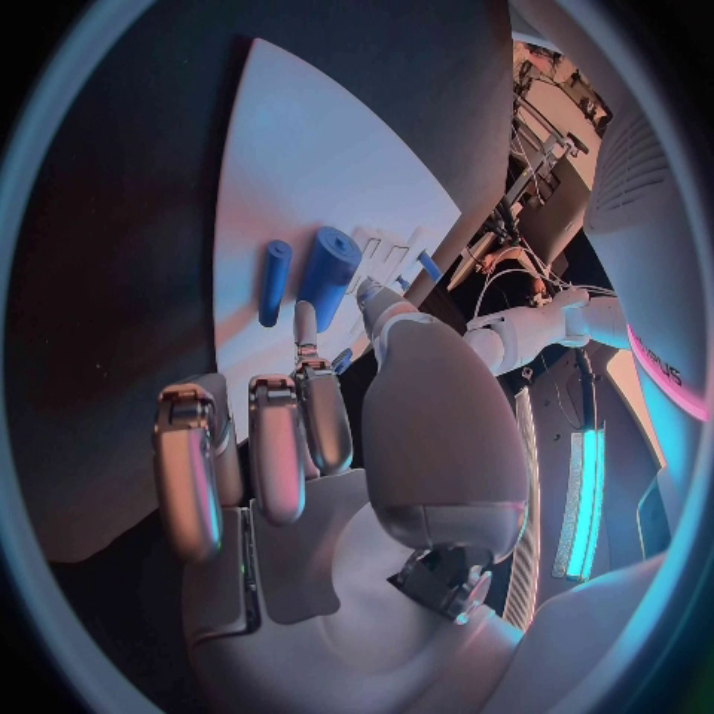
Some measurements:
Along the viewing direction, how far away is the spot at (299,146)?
7.3cm.
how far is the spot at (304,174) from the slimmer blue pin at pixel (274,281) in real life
5.0cm.
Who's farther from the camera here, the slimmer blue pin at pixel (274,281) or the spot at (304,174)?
The slimmer blue pin at pixel (274,281).
